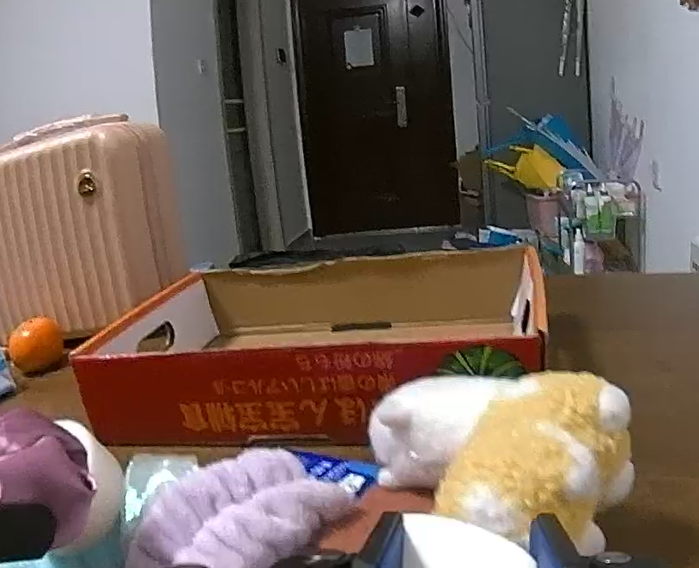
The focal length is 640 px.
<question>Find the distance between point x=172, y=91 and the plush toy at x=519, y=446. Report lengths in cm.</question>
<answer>311.5 centimeters</answer>
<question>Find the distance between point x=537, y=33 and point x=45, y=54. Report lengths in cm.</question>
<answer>243.0 centimeters</answer>
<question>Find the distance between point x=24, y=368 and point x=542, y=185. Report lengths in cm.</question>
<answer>234.0 centimeters</answer>
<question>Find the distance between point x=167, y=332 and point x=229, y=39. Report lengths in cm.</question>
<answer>380.2 centimeters</answer>
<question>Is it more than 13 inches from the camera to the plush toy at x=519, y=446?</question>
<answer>no</answer>
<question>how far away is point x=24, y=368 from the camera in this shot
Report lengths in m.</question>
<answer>0.630 meters</answer>
